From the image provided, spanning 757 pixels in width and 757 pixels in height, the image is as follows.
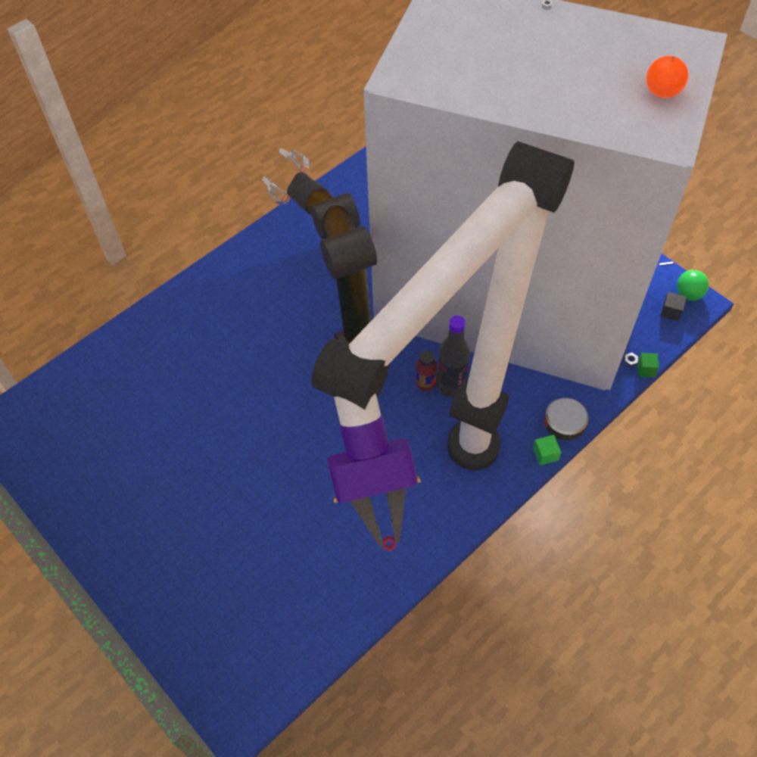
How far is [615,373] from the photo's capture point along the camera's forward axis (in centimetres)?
184.9

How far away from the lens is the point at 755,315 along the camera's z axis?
3122mm

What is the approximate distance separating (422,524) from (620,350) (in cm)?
51.0

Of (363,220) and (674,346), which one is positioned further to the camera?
(363,220)

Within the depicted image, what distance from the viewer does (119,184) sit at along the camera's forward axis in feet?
11.51

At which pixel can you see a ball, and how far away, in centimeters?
(693, 285), 196.9 centimeters

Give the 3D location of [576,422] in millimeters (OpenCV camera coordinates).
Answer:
(395, 87, 1826)

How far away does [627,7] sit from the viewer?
13.111ft

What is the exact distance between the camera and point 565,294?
1.70m

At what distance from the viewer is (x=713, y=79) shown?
1.46m

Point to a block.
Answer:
(647, 365)

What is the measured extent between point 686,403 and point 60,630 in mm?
2026

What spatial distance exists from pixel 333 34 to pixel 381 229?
8.288 ft

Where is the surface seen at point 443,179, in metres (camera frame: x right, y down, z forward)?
(0.111, -0.339, 1.559)

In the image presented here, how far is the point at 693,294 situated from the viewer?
1977mm

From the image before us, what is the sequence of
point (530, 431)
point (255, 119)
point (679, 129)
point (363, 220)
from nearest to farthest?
point (679, 129), point (530, 431), point (363, 220), point (255, 119)

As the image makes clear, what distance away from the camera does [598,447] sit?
2.87 meters

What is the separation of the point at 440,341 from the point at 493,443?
0.28 meters

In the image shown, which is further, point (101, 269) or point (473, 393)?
point (101, 269)
